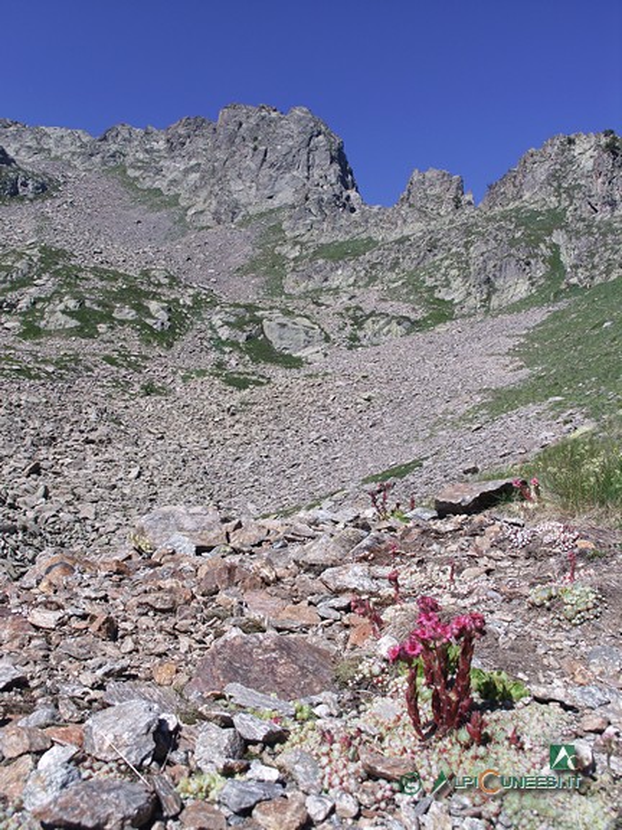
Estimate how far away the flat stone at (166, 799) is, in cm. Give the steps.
Opposite edges: (157, 773), (173, 818)
Real span ≈ 34.6 cm
Span in pixels = √((173 − 157)² + (818 − 773)²) = 48 px
Focal length ≈ 600 px
Depth = focal length × real span / span in pixels = 600 × 34.6 / 48 = 432.5 cm
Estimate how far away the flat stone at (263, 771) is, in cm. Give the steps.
Opposite edges: (248, 768), (281, 777)
Real span ≈ 26.9 cm
Span in pixels = √((281 − 248)² + (777 − 768)²) = 34 px
Depth = focal length × real span / span in pixels = 600 × 26.9 / 34 = 474.7 cm
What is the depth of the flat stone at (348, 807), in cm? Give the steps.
Opposite edges: (347, 792), (347, 819)
Real span ≈ 19.2 cm
Span in pixels = 819 − 792 = 27 px
Depth = focal length × real span / span in pixels = 600 × 19.2 / 27 = 426.7 cm
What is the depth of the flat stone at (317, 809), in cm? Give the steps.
Opposite edges: (314, 794), (314, 825)
Real span ≈ 22.1 cm
Span in pixels = 825 − 794 = 31 px
Depth = focal length × real span / span in pixels = 600 × 22.1 / 31 = 427.7 cm
